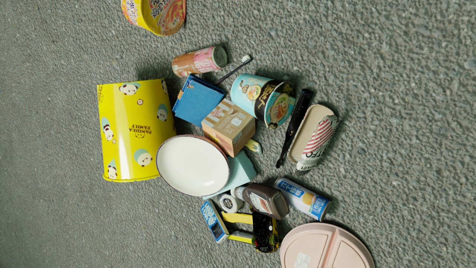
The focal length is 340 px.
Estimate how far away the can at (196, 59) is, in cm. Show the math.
Edge pixels: (172, 69), (227, 54)
Actual span: about 14.3 cm
Span in pixels = sqrt((227 - 172)^2 + (69 - 54)^2) = 57 px
Distance = focal length * actual span / span in pixels = 340 * 14.3 / 57 = 85.3 cm
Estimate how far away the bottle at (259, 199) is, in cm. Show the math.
Edge pixels: (231, 189), (289, 211)
Actual span: about 15.6 cm
Span in pixels = sqrt((289 - 231)^2 + (211 - 189)^2) = 62 px
Distance = focal length * actual span / span in pixels = 340 * 15.6 / 62 = 85.5 cm
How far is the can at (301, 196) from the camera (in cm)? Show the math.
Edge pixels: (273, 185), (326, 212)
Actual span: about 14.3 cm
Span in pixels = sqrt((326 - 273)^2 + (212 - 185)^2) = 59 px
Distance = focal length * actual span / span in pixels = 340 * 14.3 / 59 = 82.4 cm
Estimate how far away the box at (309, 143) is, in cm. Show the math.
Edge pixels: (328, 107), (295, 174)
Actual span: about 16.4 cm
Span in pixels = sqrt((328 - 295)^2 + (174 - 107)^2) = 75 px
Distance = focal length * actual span / span in pixels = 340 * 16.4 / 75 = 74.3 cm
